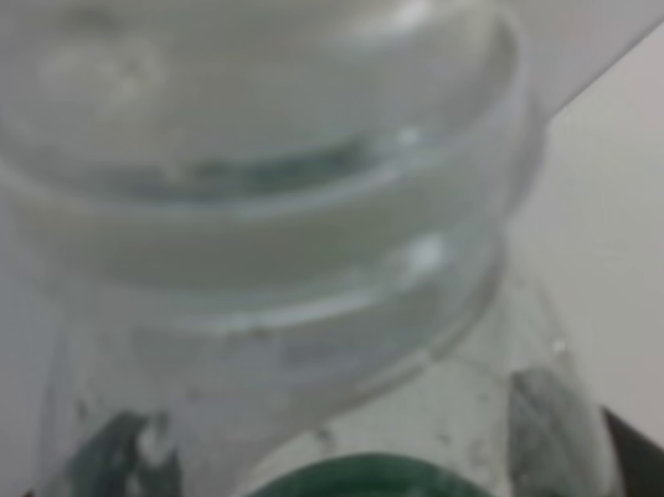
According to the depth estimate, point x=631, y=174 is 27 centimeters from the camera.
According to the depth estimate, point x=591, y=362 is 20 centimeters from the camera.
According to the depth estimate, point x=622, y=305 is 22 centimeters from the camera.
